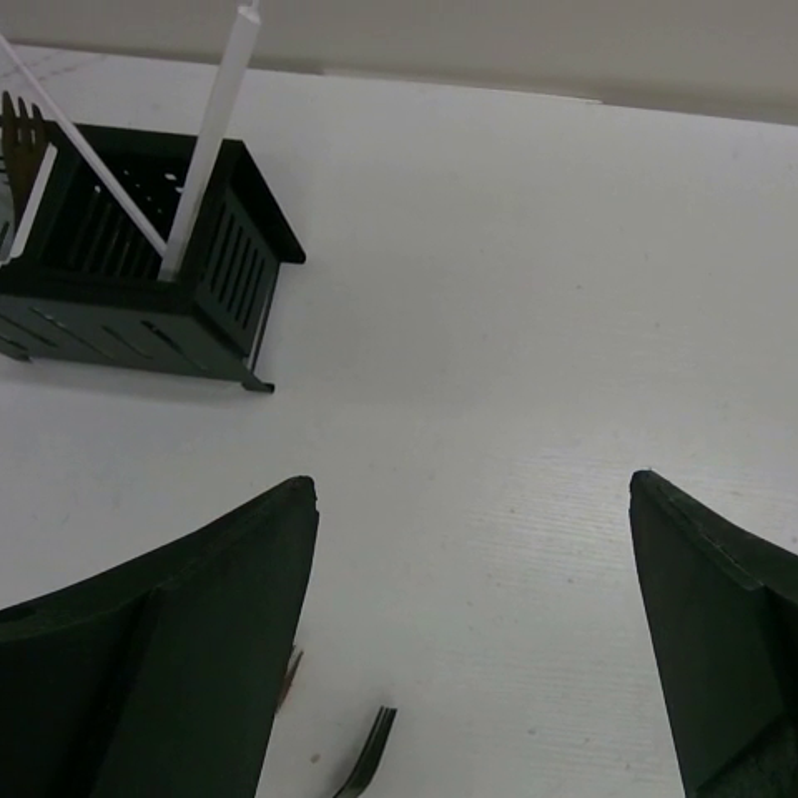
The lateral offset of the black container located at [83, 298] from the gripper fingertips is 20.3 centimeters left.
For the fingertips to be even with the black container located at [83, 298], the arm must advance 17.3 centimeters.
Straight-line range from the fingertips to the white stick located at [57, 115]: 34.1 centimeters.
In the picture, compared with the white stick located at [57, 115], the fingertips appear lower.
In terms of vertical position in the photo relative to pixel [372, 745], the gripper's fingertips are further up.
